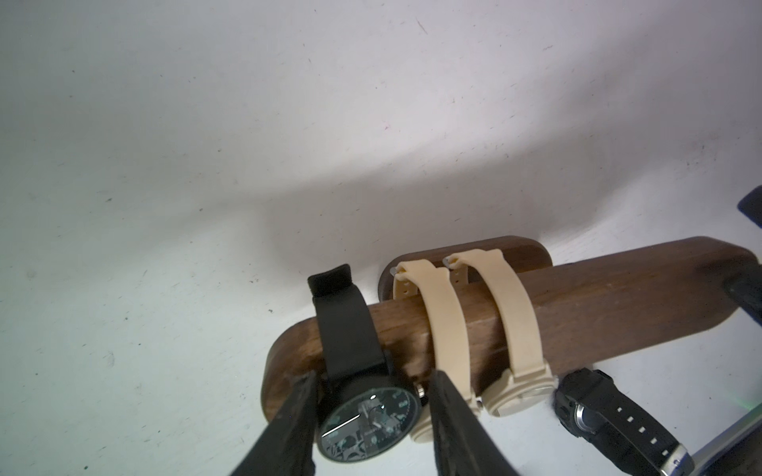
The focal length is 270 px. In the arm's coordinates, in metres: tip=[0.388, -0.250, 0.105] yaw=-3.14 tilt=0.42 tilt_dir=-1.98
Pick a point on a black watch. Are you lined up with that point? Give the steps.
Black watch: at (366, 421)
Going straight down, the gripper lands at: (376, 385)
Error right in the image ≈ -0.003 m
Error up in the image ≈ -0.011 m
Image right, in the arm's axes = (cos(yaw), sin(yaw)) = (cos(-3.14), sin(-3.14)) = (-1.000, -0.002)
Image up, in the arm's axes = (-sin(yaw), cos(yaw)) = (0.002, -1.000)
Move = error right × image right + error up × image up = -0.003 × (-1.000, -0.002) + (-0.011) × (0.002, -1.000) = (0.003, 0.011) m
Goal = tip + move = (0.388, -0.250) + (0.003, 0.011) = (0.391, -0.239) m
Length of the move = √(0.003² + 0.011²) = 0.011 m
Lined up (within 0.02 m)? 0.011 < 0.02, so yes
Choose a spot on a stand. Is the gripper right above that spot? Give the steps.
Stand: at (576, 313)
Going straight down, the gripper lands at: (376, 385)
Error right in the image ≈ 0.093 m
Error up in the image ≈ 0.015 m
Image right, in the arm's axes = (cos(yaw), sin(yaw)) = (cos(-3.14), sin(-3.14)) = (-1.000, -0.002)
Image up, in the arm's axes = (-sin(yaw), cos(yaw)) = (0.002, -1.000)
Move = error right × image right + error up × image up = 0.093 × (-1.000, -0.002) + 0.015 × (0.002, -1.000) = (-0.093, -0.015) m
Goal = tip + move = (0.388, -0.250) + (-0.093, -0.015) = (0.295, -0.265) m
Length of the move = √((-0.093)² + (-0.015)²) = 0.094 m
Lined up (within 0.02 m)? 0.094 ≥ 0.02, so no
